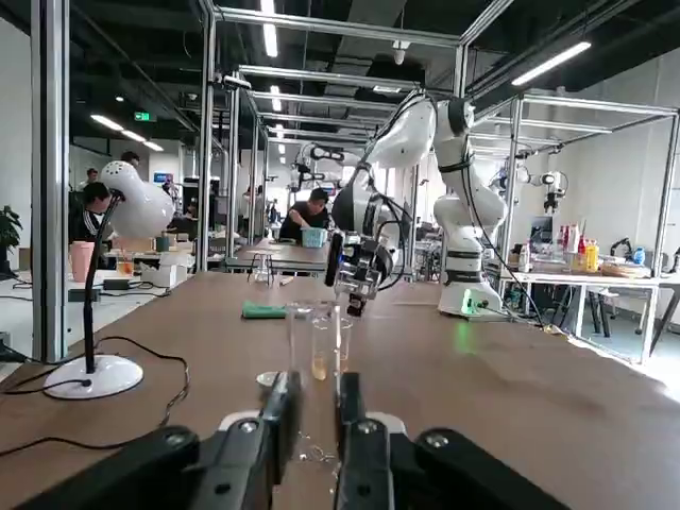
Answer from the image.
Q: How far off is the spot at column 219, row 487 from whoever took this picture, in centimeters? Format: JSON
A: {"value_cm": 7.8}
Q: Next: depth of the spot at column 353, row 187 minus depth of the spot at column 27, row 437. In centimeters, please. Format: JSON
A: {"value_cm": 30.8}
Q: Compare the depth of the spot at column 546, row 479 and the spot at column 354, row 472; which is closer to the camera? Format: JSON
A: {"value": "spot at column 354, row 472"}
Q: Please report the distance between the lens and the spot at column 139, row 429. In centimeters, please. Format: JSON
A: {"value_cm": 53.3}
Q: Can you measure the spot at column 139, row 429 to the spot at column 27, row 437, in centimeters? Format: JSON
A: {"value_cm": 12.6}
